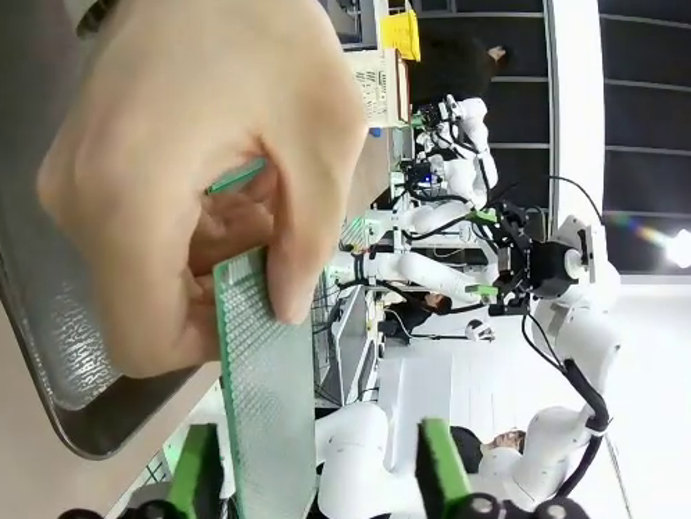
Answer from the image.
Prompt: If I drew a straight line from the point at (562,104) to the point at (672,469), how long would it be (metres)? Digits only.
Response: 3.46

Prompt: Range to the point at (433,22) (metres)? Digits only.
Response: 4.62

Prompt: Need depth of the point at (562,104) from the camera. Use metres. Digits only.
Response: 4.52

Prompt: Range to the point at (521,371) (metres)? Digits only.
Response: 3.79

Prompt: Depth estimate for the point at (634,67), please. Use metres. Digits only.
Response: 4.21

Prompt: What's the straight distance from the point at (634,67) over to the point at (521,371) (metres)? Digits only.
Response: 3.24

Prompt: How much distance separates the camera from the point at (672,469) (metres)? Digits only.
Response: 2.72

Prompt: I wonder if the point at (326,454) is further away from the camera than the point at (393,161).
Response: nope

